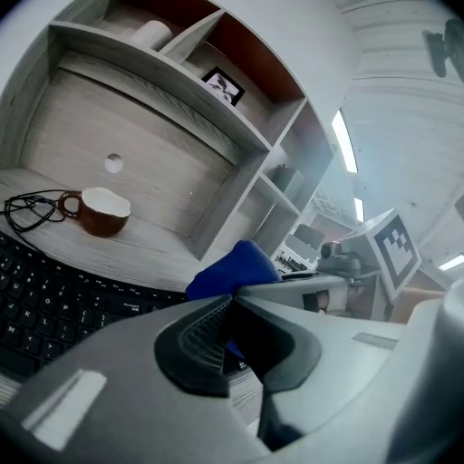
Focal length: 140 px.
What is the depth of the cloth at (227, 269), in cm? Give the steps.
True size ~ 8.8 cm
Edges: (194, 278), (269, 259)
Size in pixels = sqrt((269 - 194)**2 + (278 - 259)**2) = 77 px
Depth = focal length * true size / size in pixels = 140 * 8.8 / 77 = 16.0 cm
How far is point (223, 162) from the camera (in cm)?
39.2
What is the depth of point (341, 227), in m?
4.276
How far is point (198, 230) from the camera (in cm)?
43.1
